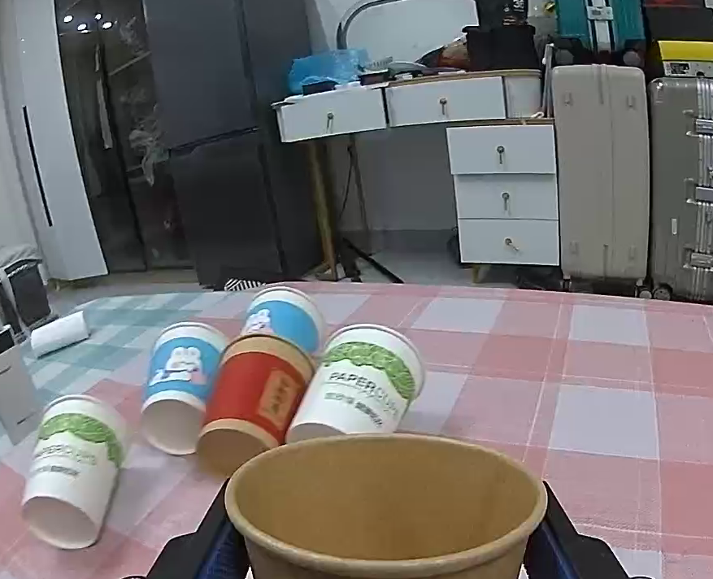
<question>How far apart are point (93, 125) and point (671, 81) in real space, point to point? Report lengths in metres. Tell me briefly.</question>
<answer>Around 2.62m.</answer>
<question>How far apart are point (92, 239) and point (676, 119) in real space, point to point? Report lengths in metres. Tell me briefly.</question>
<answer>Around 2.86m.</answer>
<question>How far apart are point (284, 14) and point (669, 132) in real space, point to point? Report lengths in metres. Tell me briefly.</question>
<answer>Around 1.57m.</answer>
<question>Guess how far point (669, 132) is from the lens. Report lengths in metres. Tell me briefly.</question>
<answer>I'd say 1.25m.</answer>
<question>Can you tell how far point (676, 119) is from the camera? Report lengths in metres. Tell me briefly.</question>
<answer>Close to 1.23m.</answer>
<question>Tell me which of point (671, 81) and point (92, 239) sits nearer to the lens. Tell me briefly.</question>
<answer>Point (671, 81), I think.</answer>
